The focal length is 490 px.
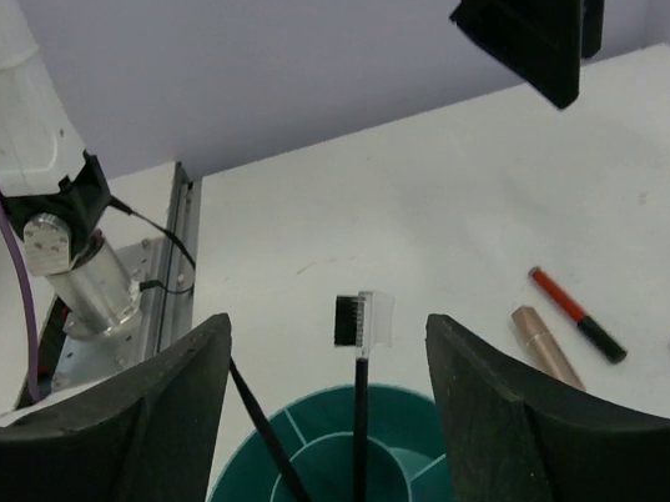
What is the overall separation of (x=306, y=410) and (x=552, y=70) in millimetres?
236

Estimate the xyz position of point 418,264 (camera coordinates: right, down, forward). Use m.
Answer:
(0.081, 0.013, 0.476)

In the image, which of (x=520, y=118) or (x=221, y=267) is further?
(x=520, y=118)

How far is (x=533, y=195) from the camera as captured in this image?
51.6 centimetres

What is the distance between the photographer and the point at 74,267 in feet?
1.438

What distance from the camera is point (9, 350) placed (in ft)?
1.633

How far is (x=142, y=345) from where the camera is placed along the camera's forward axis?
455 mm

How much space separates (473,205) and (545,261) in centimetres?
11.1

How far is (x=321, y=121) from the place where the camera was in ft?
2.423

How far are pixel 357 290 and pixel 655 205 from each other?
29.6 centimetres

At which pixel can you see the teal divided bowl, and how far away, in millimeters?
[396, 400], 278 millimeters

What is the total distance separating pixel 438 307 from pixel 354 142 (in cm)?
33.3

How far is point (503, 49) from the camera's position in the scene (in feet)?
0.908

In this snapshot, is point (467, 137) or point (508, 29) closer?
point (508, 29)

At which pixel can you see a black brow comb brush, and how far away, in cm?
(361, 322), 20.9 cm

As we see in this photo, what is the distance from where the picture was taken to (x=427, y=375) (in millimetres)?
381

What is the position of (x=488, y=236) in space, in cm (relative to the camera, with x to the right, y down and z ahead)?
(15.1, -1.4, 48.2)

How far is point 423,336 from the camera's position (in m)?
0.409

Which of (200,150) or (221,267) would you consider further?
(200,150)
